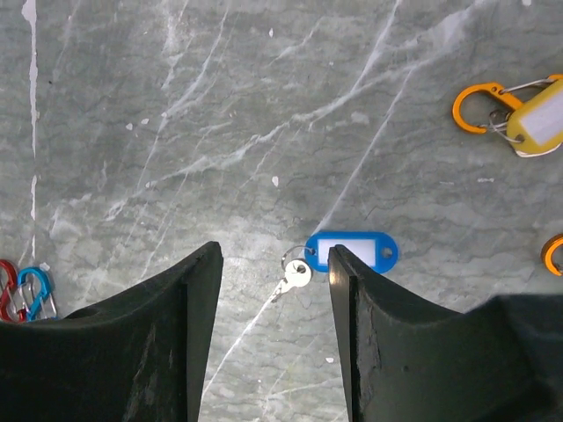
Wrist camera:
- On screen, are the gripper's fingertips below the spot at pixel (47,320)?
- No.
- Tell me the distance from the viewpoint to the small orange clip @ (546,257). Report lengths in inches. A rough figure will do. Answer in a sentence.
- From the lens, the small orange clip @ (546,257) is about 6 inches away.
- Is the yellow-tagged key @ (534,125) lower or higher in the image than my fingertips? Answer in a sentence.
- In the image, the yellow-tagged key @ (534,125) appears higher than the fingertips.
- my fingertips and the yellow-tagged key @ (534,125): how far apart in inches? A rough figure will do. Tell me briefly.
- Distance from the fingertips to the yellow-tagged key @ (534,125): 5 inches.
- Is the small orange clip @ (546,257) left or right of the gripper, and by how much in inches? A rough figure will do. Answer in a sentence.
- Relative to the jaws, the side-to-side position of the small orange clip @ (546,257) is 5 inches right.
